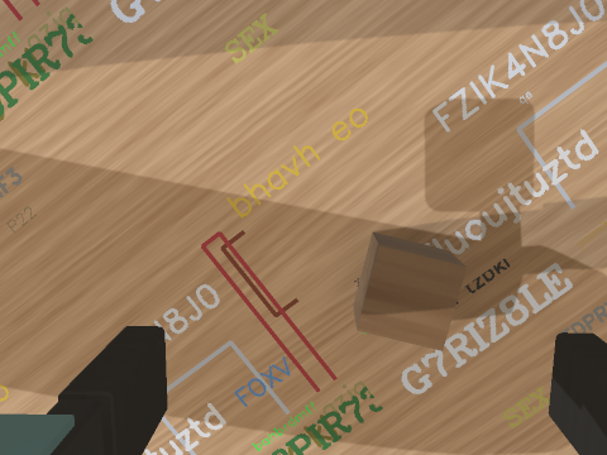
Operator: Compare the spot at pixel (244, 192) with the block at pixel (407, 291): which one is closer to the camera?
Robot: the block at pixel (407, 291)
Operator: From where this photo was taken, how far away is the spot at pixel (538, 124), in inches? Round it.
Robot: 9 inches
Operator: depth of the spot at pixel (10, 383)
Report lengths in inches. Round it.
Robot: 10 inches
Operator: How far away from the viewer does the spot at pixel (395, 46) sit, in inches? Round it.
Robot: 9 inches
